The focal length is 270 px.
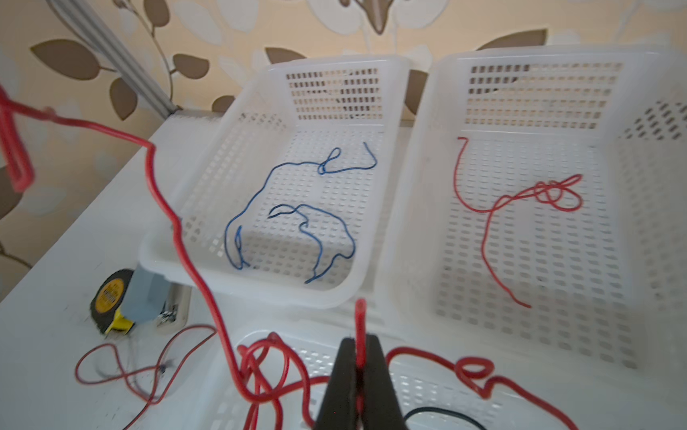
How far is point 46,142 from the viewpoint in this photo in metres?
0.55

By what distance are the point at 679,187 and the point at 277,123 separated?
51.4 cm

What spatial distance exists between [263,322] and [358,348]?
0.17 meters

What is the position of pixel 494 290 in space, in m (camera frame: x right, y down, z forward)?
(0.161, 0.074, 0.283)

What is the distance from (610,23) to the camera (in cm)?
27.6

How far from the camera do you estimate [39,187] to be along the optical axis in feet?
1.82

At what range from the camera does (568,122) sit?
34.4 cm

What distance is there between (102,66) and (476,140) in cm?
77.8

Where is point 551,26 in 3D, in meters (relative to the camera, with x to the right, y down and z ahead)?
(0.250, -0.212, 0.298)

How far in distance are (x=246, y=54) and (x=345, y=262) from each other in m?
0.40

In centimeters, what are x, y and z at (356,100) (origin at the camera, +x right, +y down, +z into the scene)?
(2.3, -18.2, 44.7)

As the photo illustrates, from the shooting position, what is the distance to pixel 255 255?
0.39 metres

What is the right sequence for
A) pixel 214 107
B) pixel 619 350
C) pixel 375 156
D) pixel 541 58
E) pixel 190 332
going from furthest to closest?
pixel 214 107 → pixel 375 156 → pixel 190 332 → pixel 541 58 → pixel 619 350

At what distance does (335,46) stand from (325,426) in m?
0.46

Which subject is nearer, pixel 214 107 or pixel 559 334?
pixel 559 334

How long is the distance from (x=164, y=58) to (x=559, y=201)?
756mm

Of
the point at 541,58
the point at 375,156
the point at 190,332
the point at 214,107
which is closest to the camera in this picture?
the point at 541,58

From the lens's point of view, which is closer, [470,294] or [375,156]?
[470,294]

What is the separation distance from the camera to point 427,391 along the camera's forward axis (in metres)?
0.21

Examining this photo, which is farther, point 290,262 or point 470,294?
point 290,262

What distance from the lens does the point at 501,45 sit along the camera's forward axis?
333mm

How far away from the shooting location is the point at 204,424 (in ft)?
0.69

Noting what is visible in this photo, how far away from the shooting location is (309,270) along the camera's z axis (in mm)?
358
